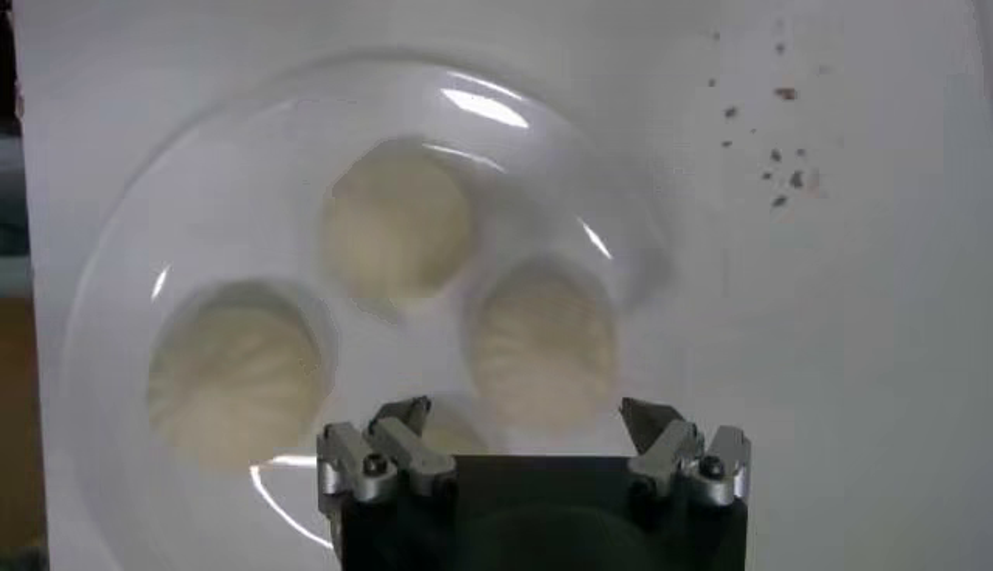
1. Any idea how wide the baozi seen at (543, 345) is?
About 8.3 centimeters across.
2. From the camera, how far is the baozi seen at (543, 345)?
The baozi seen at (543, 345) sits about 28.6 centimeters away.
